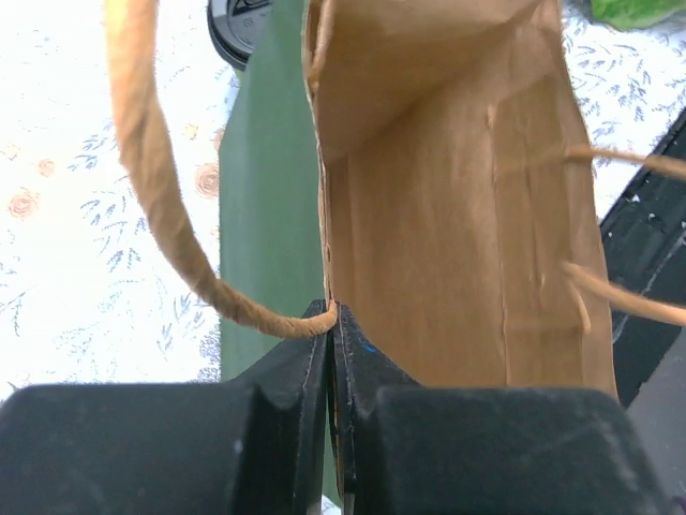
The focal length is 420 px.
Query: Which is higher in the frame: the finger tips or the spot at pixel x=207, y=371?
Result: the finger tips
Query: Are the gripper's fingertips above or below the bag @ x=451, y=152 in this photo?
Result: below
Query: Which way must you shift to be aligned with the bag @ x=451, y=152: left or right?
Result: right
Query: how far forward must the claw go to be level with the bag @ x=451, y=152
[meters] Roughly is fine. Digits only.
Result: 0.11
